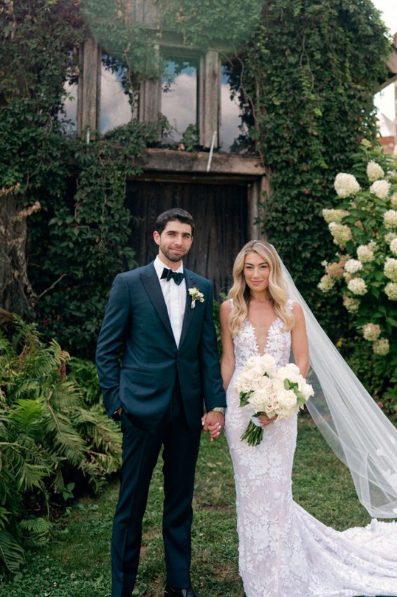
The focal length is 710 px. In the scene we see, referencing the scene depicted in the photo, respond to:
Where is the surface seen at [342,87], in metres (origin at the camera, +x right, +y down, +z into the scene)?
(1.90, -2.79, 9.11)

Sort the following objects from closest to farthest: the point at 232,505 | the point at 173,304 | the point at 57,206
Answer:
the point at 173,304 < the point at 232,505 < the point at 57,206

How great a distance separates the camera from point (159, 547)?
191 inches

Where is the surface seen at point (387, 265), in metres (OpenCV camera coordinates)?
(2.03, -0.35, 7.52)

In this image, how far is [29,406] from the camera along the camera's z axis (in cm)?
493

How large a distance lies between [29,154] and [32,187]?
387 millimetres

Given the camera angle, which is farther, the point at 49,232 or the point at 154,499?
the point at 49,232

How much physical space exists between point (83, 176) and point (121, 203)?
550 millimetres

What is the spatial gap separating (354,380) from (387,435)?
44 cm

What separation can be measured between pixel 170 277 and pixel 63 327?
15.8 feet

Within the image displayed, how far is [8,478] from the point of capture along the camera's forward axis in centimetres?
455

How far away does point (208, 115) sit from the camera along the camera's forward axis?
29.9 feet

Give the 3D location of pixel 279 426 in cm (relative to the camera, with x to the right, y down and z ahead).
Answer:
(46, 71, 406)

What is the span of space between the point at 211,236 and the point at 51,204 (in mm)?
2150

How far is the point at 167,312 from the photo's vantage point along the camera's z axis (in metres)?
3.85

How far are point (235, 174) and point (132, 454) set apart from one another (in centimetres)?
587

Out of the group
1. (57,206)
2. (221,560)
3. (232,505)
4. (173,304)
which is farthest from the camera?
(57,206)

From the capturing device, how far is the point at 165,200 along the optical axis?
9225 millimetres

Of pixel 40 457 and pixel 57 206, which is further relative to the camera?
pixel 57 206

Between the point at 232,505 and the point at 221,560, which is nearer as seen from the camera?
the point at 221,560

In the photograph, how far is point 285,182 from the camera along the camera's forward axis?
356 inches

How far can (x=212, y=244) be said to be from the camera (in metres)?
9.44

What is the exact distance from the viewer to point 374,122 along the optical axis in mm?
9476
